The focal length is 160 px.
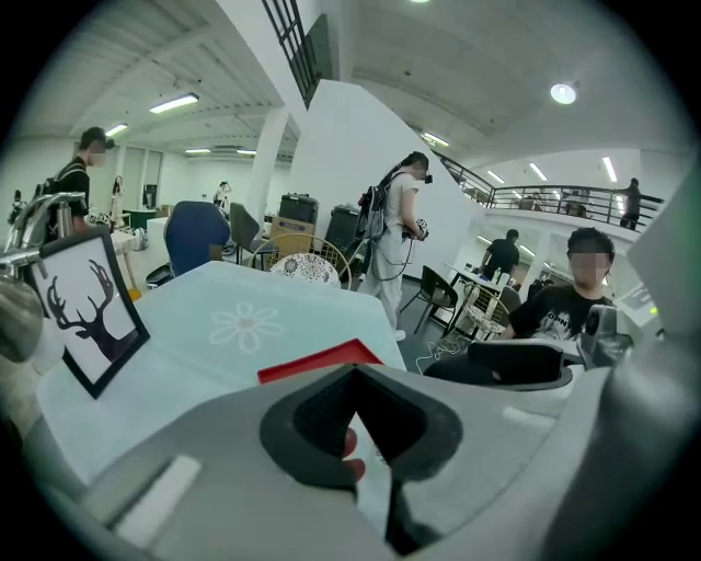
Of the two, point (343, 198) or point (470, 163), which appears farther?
point (470, 163)

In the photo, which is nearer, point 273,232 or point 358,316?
point 358,316

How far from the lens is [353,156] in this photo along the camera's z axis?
8.216 feet

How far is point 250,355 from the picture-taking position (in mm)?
237

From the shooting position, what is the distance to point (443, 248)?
3.235m

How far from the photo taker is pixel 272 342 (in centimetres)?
27.8

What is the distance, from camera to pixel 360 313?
0.450m

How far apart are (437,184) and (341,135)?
202.7 cm

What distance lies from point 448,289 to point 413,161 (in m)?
1.132

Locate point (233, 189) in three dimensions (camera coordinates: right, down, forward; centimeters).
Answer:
(-350.8, -278.7, 391.3)

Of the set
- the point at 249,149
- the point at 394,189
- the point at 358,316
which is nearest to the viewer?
the point at 358,316

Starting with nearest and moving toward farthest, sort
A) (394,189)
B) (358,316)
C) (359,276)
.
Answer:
(358,316) → (394,189) → (359,276)

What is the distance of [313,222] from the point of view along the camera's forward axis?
2.409m

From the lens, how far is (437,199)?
2.867m

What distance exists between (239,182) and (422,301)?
565.0cm

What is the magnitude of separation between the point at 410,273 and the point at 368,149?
8.254ft

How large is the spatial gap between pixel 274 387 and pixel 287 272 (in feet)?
2.836

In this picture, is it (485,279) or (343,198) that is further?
(343,198)

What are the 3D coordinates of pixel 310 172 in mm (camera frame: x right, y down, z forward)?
(-735, -1946, 2561)

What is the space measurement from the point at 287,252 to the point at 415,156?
72.30 inches

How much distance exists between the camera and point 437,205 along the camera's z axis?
290.7 cm

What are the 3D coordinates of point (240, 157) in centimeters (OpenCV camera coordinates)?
(-326.7, -367.8, 360.4)

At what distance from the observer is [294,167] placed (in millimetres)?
2516
